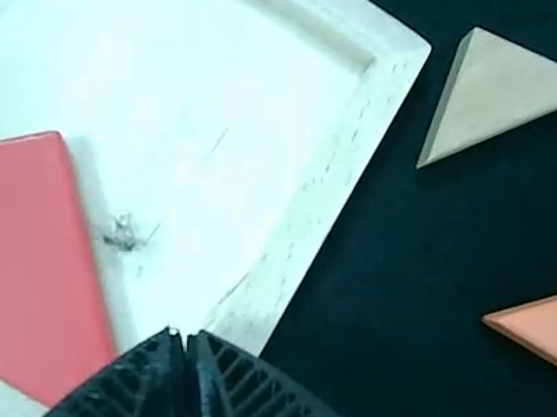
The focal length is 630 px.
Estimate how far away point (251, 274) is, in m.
0.148
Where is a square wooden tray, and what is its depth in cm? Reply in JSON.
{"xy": [222, 87], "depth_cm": 15.0}
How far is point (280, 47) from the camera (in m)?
0.152
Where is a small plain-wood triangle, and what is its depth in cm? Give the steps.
Location: (502, 86)
Endpoints: (470, 32), (511, 127)
Size in pixels = √((511 − 470)² + (127 − 32)²) = 103 px
Physical size ≈ 2.5 cm
Depth = focal length × physical size ÷ size in pixels = 630 × 2.5 ÷ 103 = 15.3 cm
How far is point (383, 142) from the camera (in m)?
0.154
